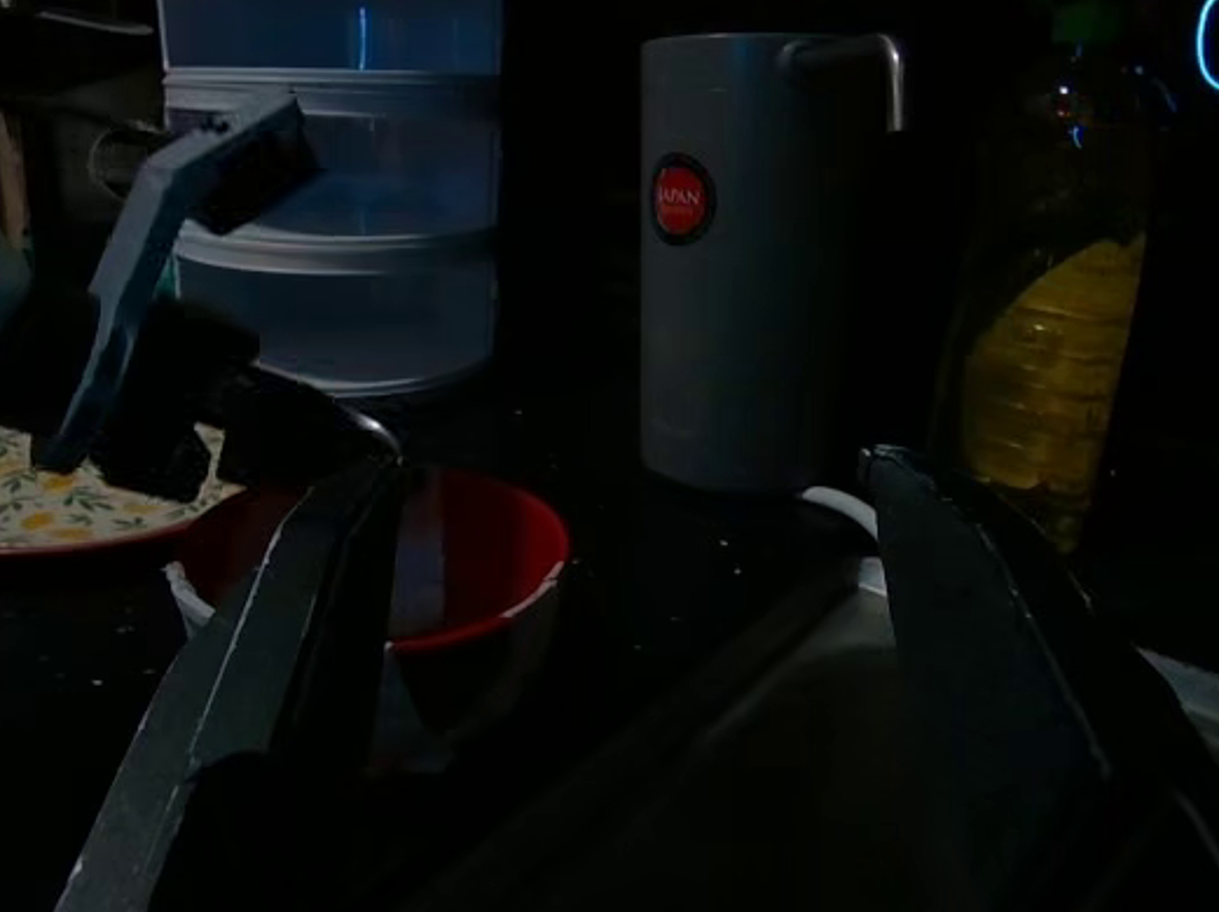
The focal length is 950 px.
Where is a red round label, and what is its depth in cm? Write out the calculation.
Pixel: (682, 185)
Endpoints: (683, 155), (683, 242)
Span in the image = 242 - 155 = 87 px
True span: about 4.4 cm
Depth = focal length * true span / span in the image = 950 * 4.4 / 87 = 48.0 cm
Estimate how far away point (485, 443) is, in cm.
57.4
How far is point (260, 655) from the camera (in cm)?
7.5
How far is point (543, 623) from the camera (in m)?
0.285
